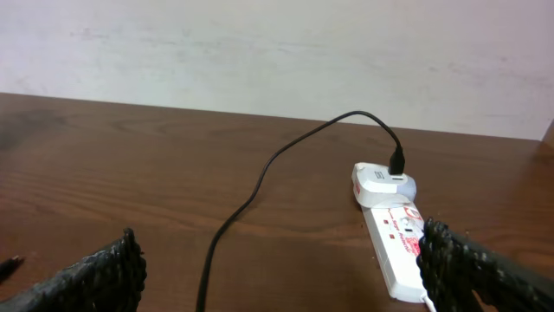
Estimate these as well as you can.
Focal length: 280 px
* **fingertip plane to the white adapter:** 0.21m
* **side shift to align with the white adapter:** 0.13m to the right
